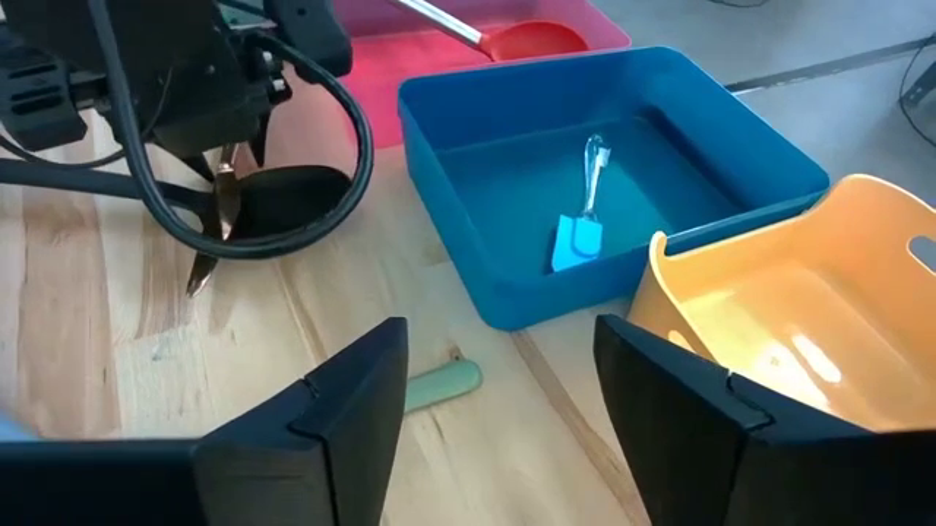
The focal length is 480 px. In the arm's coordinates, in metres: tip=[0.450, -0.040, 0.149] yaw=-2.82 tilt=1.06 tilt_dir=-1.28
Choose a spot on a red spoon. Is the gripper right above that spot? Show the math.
Red spoon: pixel (531, 38)
Spot straight below the gripper: (470, 506)
Gap right in the image ≈ 0.059 m
Gap up in the image ≈ 0.407 m
Image right, in the arm's axes = (cos(yaw), sin(yaw)) = (cos(-2.82), sin(-2.82)) = (-0.949, -0.316)
Image up, in the arm's axes = (-sin(yaw), cos(yaw)) = (0.316, -0.949)
Move = gap right × image right + gap up × image up = 0.059 × (-0.949, -0.316) + 0.407 × (0.316, -0.949) = (0.073, -0.405) m
Goal = tip + move = (0.450, -0.040) + (0.073, -0.405) = (0.523, -0.445) m
Distance to move = √(0.073² + (-0.405)²) = 0.412 m
Lined up (within 0.02 m)? 0.412 ≥ 0.02, so no
